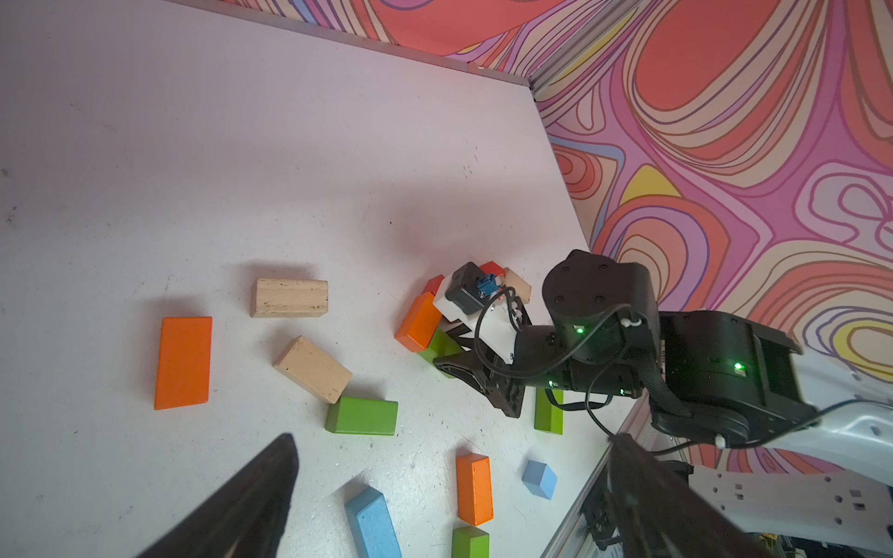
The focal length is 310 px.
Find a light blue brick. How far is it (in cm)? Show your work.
Pixel: (541, 479)
Edge pixels: (524, 474), (556, 484)
Span in the image = sqrt((556 - 524)**2 + (484 - 474)**2) = 34 px
Physical span ~ 4.3 cm
Distance = focal length * physical span / span in the image = 310 * 4.3 / 34 = 39.2 cm
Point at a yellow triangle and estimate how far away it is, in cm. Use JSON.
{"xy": [649, 182], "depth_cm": 65.7}
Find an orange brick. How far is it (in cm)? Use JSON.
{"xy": [184, 355], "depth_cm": 22.6}
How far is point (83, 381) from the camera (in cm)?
21.3
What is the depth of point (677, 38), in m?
0.574
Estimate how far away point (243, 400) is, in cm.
26.4
